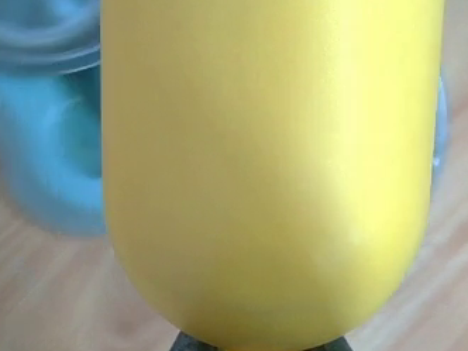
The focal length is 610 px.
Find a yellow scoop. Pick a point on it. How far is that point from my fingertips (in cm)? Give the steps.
Where the fingertips would meet: pixel (266, 322), depth ≈ 14.9 cm
Yellow scoop: pixel (275, 2), depth ≈ 8.1 cm
Forward = object depth - fingertip depth = 8.1 - 14.9 = -6.8 cm
Right of the fingertips ≈ 0.2 cm
Down from the fingertips ≈ -5.0 cm
Distance = √(forward² + right² + down²) = √((-6.8)² + 0.2² + (-5.0)²) = 8.4 cm
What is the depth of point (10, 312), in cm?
28.6
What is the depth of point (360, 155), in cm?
8.8
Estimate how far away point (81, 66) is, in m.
0.242
